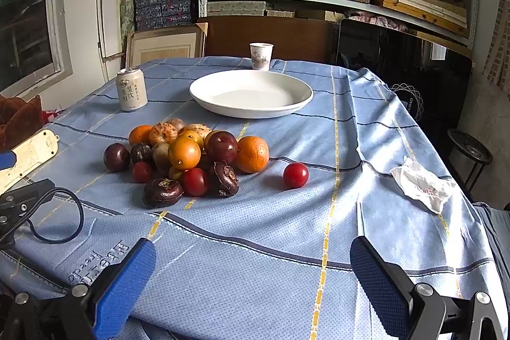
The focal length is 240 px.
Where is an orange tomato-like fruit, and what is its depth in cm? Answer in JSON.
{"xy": [253, 154], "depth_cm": 29.5}
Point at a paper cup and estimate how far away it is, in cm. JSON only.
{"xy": [260, 51], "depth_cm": 68.3}
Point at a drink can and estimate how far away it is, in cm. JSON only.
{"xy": [129, 80], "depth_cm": 44.0}
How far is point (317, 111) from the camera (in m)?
0.48
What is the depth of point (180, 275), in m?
0.18
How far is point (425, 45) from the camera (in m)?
1.08
